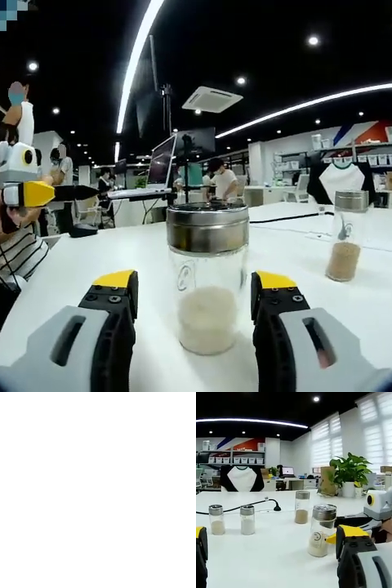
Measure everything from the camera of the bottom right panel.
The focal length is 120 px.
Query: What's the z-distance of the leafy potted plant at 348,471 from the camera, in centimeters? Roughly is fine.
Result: 86
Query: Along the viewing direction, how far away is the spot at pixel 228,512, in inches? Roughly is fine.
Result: 20
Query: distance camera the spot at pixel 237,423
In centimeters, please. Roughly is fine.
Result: 380
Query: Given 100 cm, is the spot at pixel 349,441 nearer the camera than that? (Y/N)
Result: N.
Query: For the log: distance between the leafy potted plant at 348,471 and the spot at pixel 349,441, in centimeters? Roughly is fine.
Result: 228
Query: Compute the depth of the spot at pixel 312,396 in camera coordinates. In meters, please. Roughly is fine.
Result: 2.42
